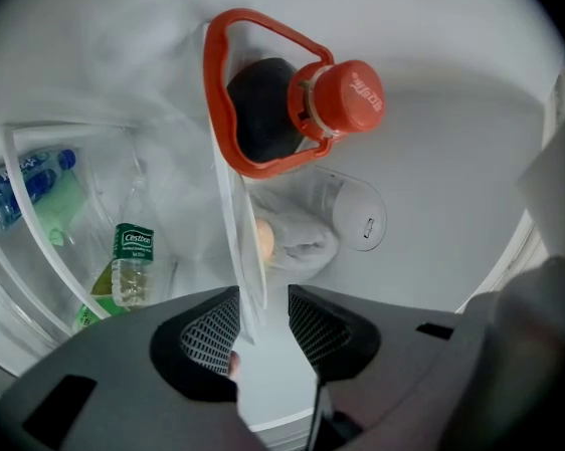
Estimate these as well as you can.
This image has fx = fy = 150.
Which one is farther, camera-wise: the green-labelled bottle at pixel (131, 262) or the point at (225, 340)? The green-labelled bottle at pixel (131, 262).
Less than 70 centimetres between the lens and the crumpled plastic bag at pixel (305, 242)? Yes.
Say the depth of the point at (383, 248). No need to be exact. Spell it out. Twenty-two centimetres.
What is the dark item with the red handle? A bottle with a red cap
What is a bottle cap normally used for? Sealing a bottle
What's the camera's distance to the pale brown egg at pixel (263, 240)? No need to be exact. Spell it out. Sixteen centimetres.
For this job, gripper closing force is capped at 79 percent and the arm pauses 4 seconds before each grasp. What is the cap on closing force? The closing force is capped at 79 percent.
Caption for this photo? A gripper reaches into a white compartment holding bottles and other items.
